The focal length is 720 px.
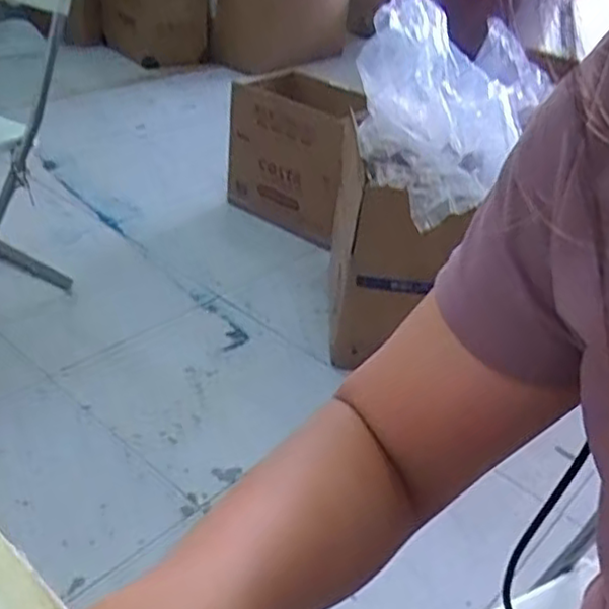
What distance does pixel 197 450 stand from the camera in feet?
4.376

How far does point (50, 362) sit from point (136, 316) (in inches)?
9.33

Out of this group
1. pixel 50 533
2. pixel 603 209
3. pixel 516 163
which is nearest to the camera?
pixel 603 209

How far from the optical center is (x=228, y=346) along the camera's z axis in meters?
1.599

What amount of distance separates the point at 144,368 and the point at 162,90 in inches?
62.77

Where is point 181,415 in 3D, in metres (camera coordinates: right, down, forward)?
(-0.240, 0.219, 1.407)

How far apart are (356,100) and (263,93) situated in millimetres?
314

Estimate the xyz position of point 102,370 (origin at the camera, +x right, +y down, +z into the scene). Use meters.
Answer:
(-0.418, 0.137, 1.494)

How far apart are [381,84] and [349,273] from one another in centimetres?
38.4

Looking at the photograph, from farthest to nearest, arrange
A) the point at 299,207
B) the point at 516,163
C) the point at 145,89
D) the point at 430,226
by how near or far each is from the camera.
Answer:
the point at 145,89 > the point at 299,207 > the point at 430,226 > the point at 516,163

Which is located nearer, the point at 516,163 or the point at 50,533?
the point at 516,163

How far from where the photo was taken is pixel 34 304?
1.621 m

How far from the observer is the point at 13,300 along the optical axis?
160.3 centimetres

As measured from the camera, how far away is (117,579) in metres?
1.099

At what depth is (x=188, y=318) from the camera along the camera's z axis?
166.6cm

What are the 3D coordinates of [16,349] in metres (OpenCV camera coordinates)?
(-0.590, 0.092, 1.483)

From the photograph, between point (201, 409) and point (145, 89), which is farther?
point (145, 89)

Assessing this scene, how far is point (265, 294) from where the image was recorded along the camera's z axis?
5.757 ft

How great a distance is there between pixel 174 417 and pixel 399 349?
1116 mm

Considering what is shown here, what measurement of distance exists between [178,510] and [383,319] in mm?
557

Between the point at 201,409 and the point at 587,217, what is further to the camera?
the point at 201,409

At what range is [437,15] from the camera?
157.6 centimetres

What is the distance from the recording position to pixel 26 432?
4.305 feet
